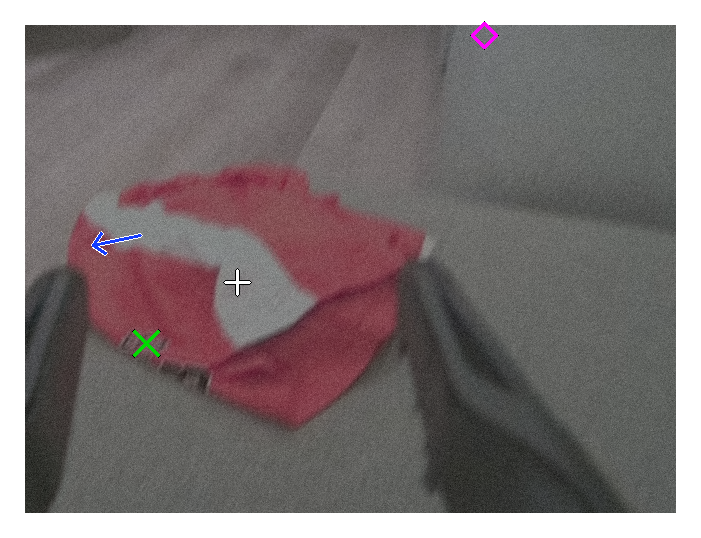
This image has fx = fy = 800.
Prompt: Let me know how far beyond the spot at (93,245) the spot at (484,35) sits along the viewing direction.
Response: 0.815 m.

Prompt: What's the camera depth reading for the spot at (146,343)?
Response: 0.385 m.

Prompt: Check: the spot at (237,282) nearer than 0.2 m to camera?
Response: No.

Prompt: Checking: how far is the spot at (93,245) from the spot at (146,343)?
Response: 0.097 m.

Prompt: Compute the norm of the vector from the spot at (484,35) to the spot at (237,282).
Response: 0.997 m.

